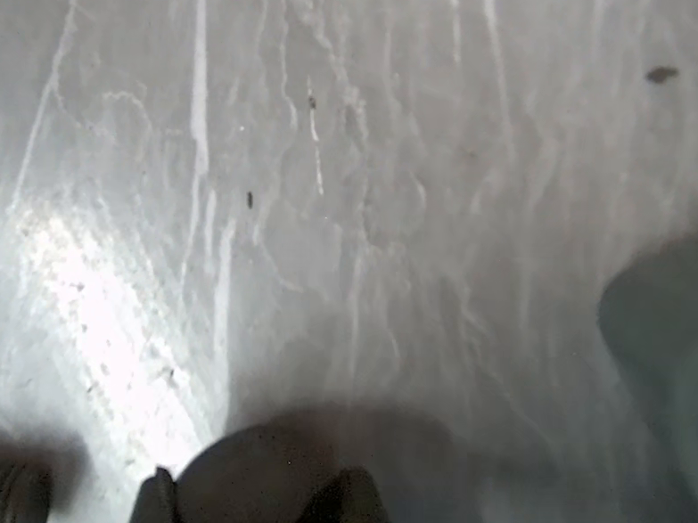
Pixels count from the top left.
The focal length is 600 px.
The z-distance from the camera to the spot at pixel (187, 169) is 106 mm.
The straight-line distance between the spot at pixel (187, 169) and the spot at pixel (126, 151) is 13 mm.
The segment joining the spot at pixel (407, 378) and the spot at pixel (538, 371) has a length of 21 mm.
